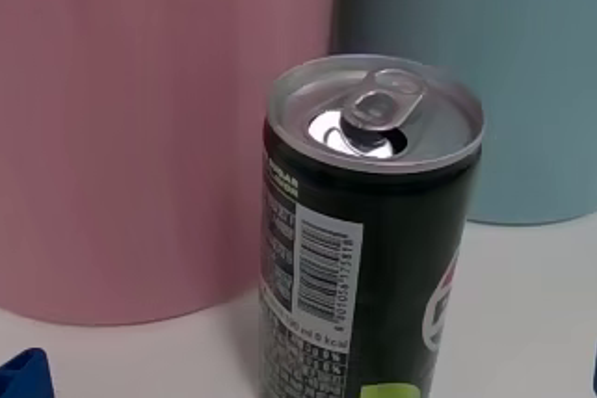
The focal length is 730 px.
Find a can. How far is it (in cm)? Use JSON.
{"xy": [371, 252], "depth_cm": 16.4}
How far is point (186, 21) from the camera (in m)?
0.196
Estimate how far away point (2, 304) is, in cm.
24.9
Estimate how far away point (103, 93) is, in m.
0.199
